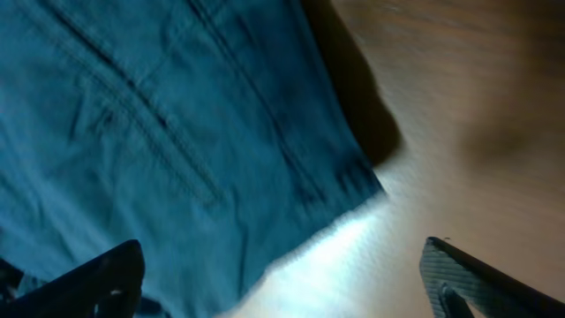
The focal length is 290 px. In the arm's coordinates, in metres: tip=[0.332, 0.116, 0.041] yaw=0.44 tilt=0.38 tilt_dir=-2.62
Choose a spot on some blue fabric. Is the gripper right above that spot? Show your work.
Blue fabric: pixel (179, 147)
Spot straight below the gripper: (322, 181)
Offset right in the picture ≈ -0.072 m
Offset up in the picture ≈ 0.013 m
Picture right, in the arm's axes = (cos(yaw), sin(yaw)) = (cos(0.44), sin(0.44)) = (0.905, 0.426)
Picture up, in the arm's axes = (-sin(yaw), cos(yaw)) = (-0.426, 0.905)
Move = offset right × picture right + offset up × picture up = -0.072 × (0.905, 0.426) + 0.013 × (-0.426, 0.905) = (-0.071, -0.019) m
Goal = tip + move = (0.332, 0.116) + (-0.071, -0.019) = (0.261, 0.097) m
Distance to move = √((-0.071)² + (-0.019)²) = 0.073 m
Lined up (within 0.02 m)? 0.073 ≥ 0.02, so no
